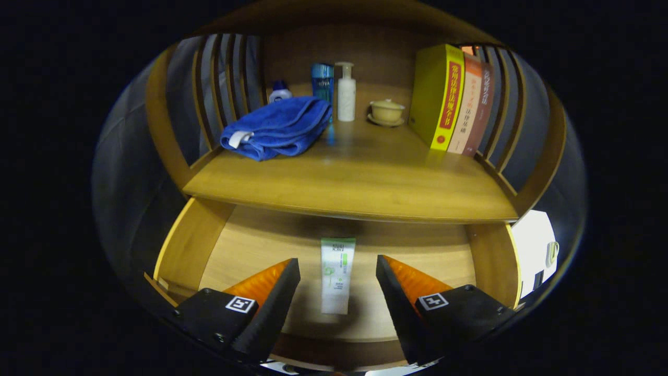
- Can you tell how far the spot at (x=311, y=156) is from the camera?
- 25.3 centimetres
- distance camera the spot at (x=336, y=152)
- 26.5 centimetres
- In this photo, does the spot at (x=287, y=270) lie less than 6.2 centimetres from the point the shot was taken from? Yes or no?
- No
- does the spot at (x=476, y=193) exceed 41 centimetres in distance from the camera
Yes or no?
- No
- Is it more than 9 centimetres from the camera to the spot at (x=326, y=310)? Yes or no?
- Yes
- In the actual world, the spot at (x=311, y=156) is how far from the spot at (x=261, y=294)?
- 22.1 centimetres
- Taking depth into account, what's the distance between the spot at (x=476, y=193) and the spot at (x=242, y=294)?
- 29.3 centimetres
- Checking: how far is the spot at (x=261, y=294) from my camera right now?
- 7.7 centimetres
